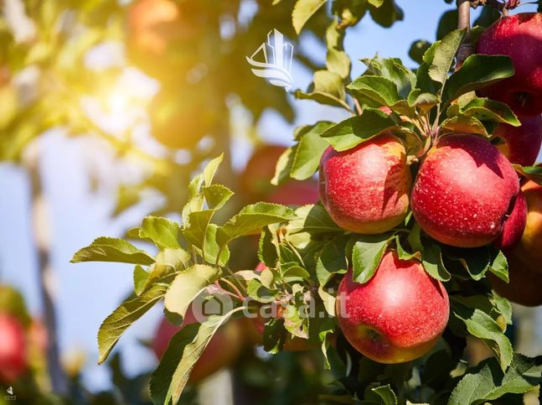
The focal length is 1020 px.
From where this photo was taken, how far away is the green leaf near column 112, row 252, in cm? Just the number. 70.9
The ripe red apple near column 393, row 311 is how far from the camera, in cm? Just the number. 70.8
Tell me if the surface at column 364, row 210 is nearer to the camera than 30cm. no
